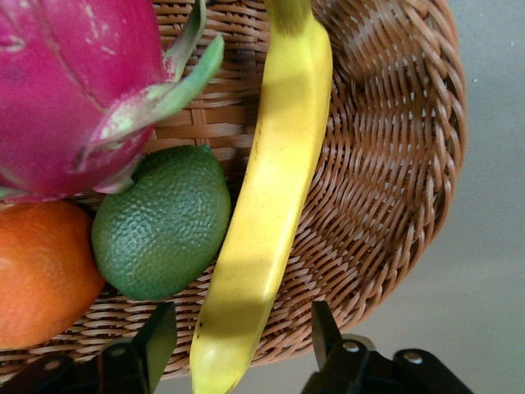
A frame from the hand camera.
gripper close to the green fruit at (x=164, y=222): should it move right or left to back off?
Right

right or left: gripper position relative to the banana at (x=267, y=197) in the photo?
Left

Down or up — which way should the gripper shift in the frame to approach the green fruit at (x=164, y=222)?
Up

I need the gripper to get away from the banana at (x=267, y=197). In the image, should it go down or up?
Down

